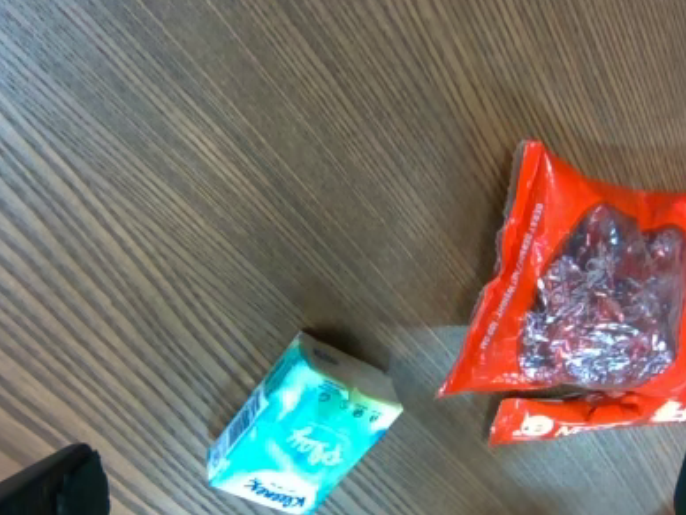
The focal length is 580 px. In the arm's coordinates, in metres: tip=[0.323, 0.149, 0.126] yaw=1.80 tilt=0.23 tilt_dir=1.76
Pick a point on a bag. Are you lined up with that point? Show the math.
Bag: pixel (649, 278)
Spot straight below the gripper: (306, 196)
Gap right in the image ≈ 0.130 m
Gap up in the image ≈ -0.032 m
Image right, in the arm's axes = (cos(yaw), sin(yaw)) = (cos(1.80), sin(1.80)) = (-0.227, 0.974)
Image up, in the arm's axes = (-sin(yaw), cos(yaw)) = (-0.974, -0.227)
Move = gap right × image right + gap up × image up = 0.130 × (-0.227, 0.974) + (-0.032) × (-0.974, -0.227) = (0.002, 0.134) m
Goal = tip + move = (0.323, 0.149) + (0.002, 0.134) = (0.325, 0.283) m
Length of the move = √(0.002² + 0.134²) = 0.134 m
Lined up (within 0.02 m)? 0.134 ≥ 0.02, so no
